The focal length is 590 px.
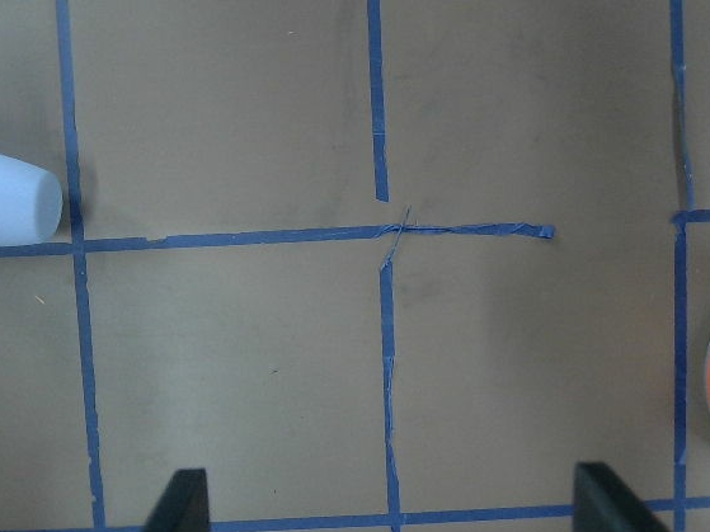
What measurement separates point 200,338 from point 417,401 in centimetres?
18.6

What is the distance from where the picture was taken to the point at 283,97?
46.4cm

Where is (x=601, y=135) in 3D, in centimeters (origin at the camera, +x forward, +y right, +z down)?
(47.1, 19.7, -10.5)

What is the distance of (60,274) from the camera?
0.47 m

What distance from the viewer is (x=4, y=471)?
1.594 ft

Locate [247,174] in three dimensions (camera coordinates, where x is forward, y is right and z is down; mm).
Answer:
(468, -86, -73)

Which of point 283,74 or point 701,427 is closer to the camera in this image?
point 283,74

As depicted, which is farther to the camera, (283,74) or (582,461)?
(582,461)

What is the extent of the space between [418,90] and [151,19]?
0.712 feet

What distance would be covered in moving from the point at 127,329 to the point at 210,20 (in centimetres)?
25.5

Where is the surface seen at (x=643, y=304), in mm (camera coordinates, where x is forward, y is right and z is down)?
(483, 236, 31)

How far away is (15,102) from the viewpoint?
460 mm

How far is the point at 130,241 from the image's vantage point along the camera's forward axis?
18.54 inches

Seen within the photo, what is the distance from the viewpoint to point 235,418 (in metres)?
0.48

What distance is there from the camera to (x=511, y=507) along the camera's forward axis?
49.5 cm

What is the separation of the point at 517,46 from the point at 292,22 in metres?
0.18

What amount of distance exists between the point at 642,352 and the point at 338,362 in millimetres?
250

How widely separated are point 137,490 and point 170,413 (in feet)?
0.24

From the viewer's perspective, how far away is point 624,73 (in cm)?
46.7

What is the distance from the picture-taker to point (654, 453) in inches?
19.41
